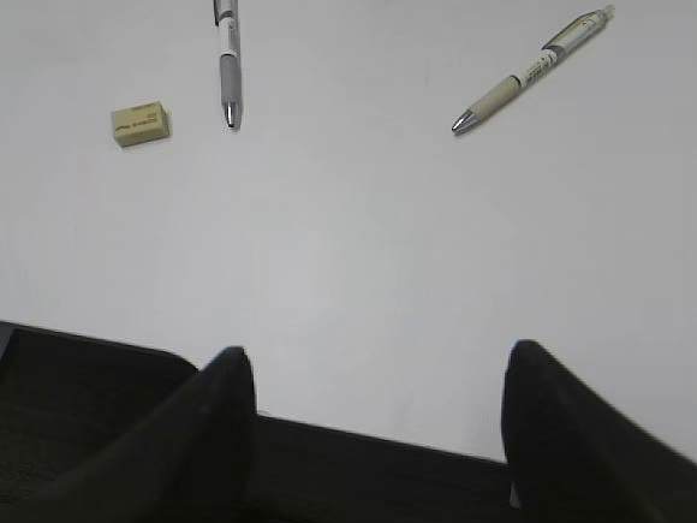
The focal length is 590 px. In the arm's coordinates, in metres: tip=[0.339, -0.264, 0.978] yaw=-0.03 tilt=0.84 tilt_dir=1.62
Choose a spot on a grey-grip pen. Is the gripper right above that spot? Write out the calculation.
Grey-grip pen: at (226, 58)
Where the gripper would land: (420, 504)
Gap right in the image ~ -0.114 m
Gap up in the image ~ 0.263 m
Image right, in the arm's axes = (cos(yaw), sin(yaw)) = (cos(-0.03), sin(-0.03)) = (1.000, -0.030)
Image up, in the arm's axes = (-sin(yaw), cos(yaw)) = (0.030, 1.000)
Move = gap right * image right + gap up * image up = -0.114 * (1.000, -0.030) + 0.263 * (0.030, 1.000) = (-0.106, 0.266) m
Target = tip + move = (0.339, -0.264) + (-0.106, 0.266) = (0.233, 0.002) m
Length of the move = sqrt((-0.106)**2 + 0.266**2) = 0.286 m
Lined up (within 0.02 m)? 0.286 >= 0.02, so no
